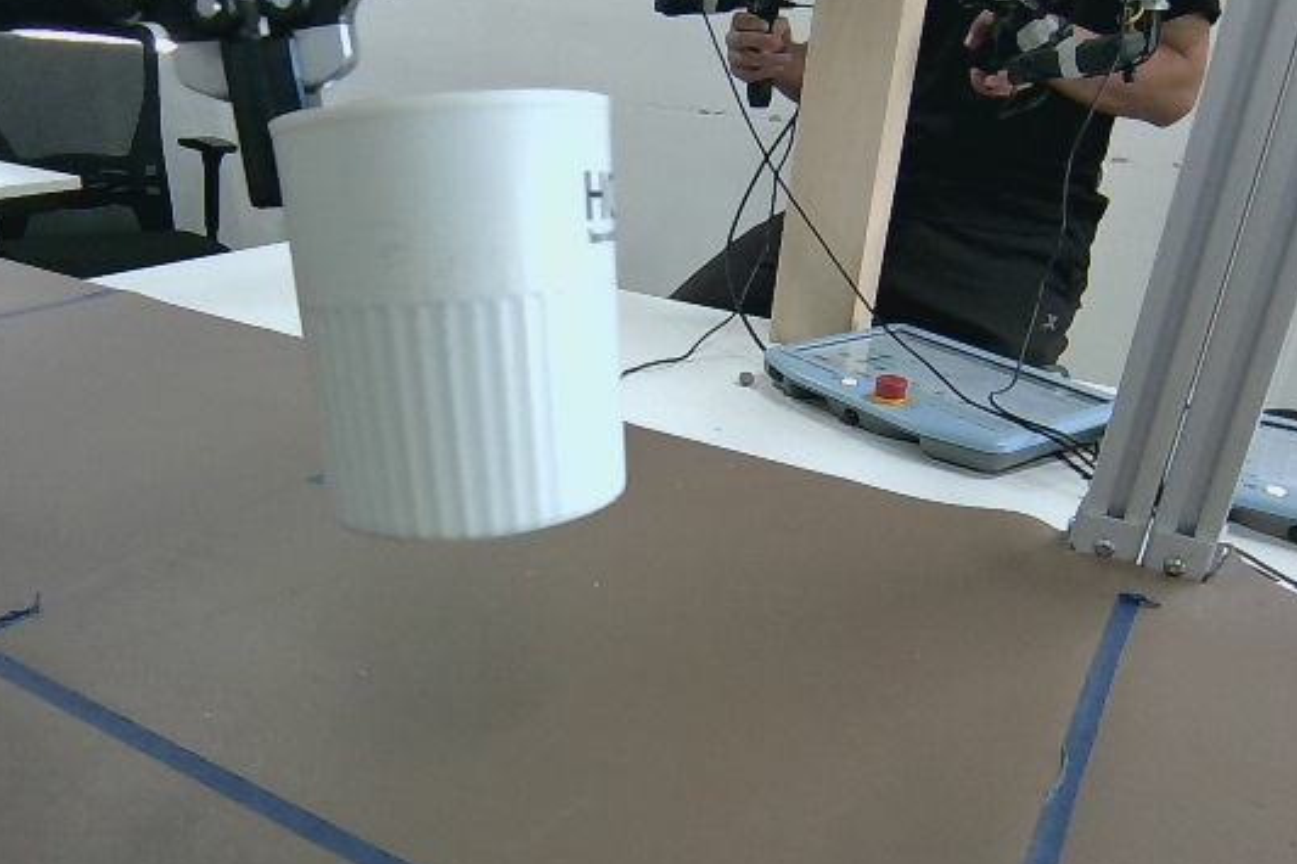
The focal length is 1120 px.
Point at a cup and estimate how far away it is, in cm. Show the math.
Position in the image: (490, 261)
Edges: (307, 332), (617, 298)
Size in the image = √((617 − 307)² + (332 − 298)²) = 312 px
Physical size ≈ 7.6 cm
Distance from the camera = focal length × physical size / size in the image = 1120 × 7.6 / 312 = 27.3 cm
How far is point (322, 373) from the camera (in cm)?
27.8
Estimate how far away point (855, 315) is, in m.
1.232
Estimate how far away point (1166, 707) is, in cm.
46.3
